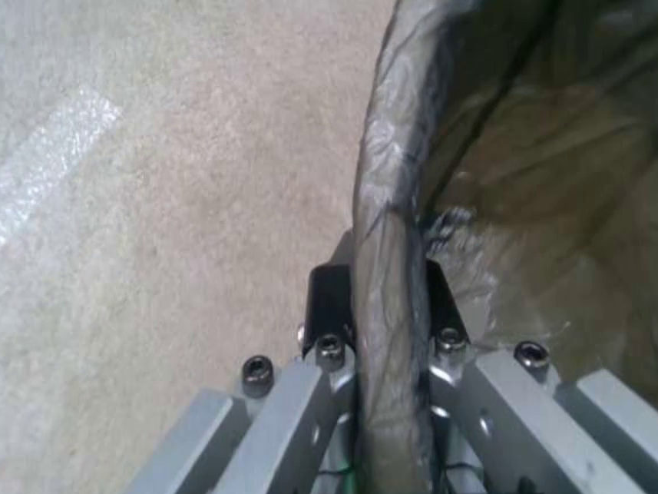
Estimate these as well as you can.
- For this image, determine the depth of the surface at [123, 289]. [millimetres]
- Looks like 315 mm.
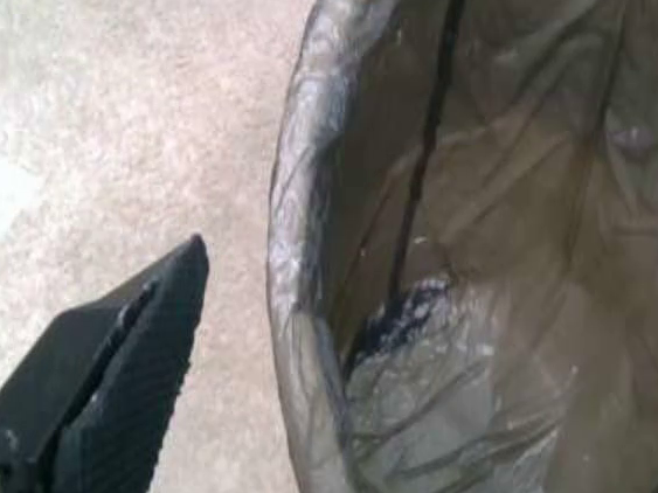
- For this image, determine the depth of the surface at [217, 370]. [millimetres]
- Looks like 404 mm.
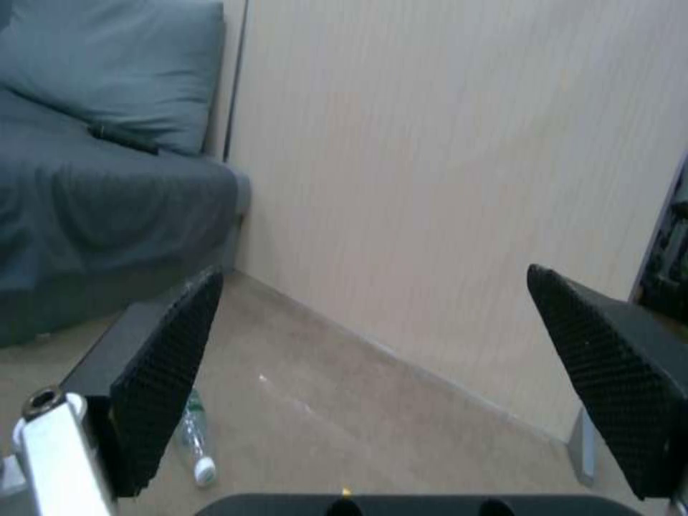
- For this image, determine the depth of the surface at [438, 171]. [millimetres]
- Looks like 1047 mm.
